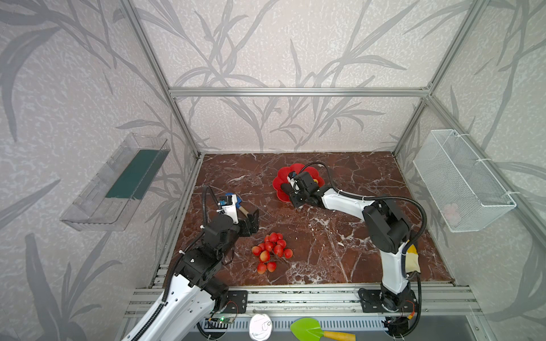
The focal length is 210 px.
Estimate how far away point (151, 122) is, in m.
0.88
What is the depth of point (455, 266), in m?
0.86
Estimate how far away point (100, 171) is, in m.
0.64
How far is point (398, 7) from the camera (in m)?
0.74
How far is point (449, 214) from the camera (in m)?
0.75
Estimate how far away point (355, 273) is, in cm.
82.4
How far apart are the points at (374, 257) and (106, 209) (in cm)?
96.2
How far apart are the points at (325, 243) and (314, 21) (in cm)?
87.9
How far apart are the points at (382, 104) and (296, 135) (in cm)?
46.7
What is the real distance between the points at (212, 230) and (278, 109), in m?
0.72
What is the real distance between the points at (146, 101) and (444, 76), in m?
1.25
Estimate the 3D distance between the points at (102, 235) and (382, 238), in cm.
82.6
